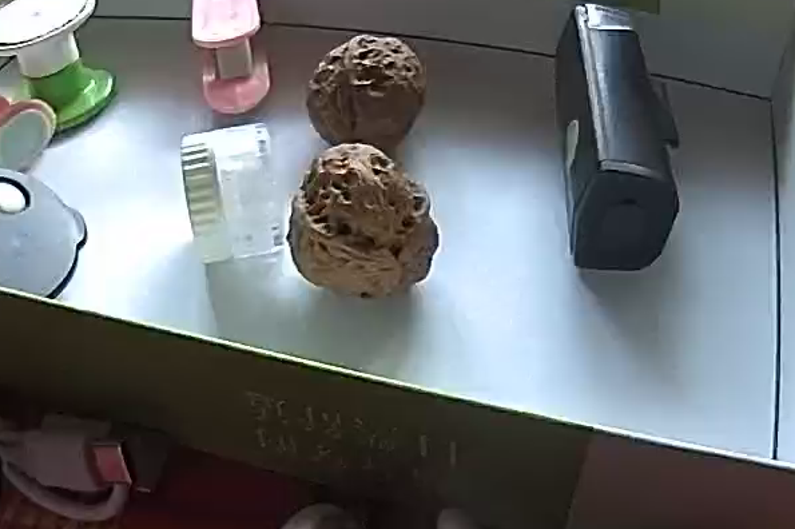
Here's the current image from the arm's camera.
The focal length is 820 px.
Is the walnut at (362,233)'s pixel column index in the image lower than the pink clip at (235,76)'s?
no
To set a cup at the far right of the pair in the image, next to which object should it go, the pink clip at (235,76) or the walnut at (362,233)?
the walnut
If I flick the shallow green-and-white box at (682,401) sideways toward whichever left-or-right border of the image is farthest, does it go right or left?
left
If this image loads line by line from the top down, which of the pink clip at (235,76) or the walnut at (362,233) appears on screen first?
the pink clip
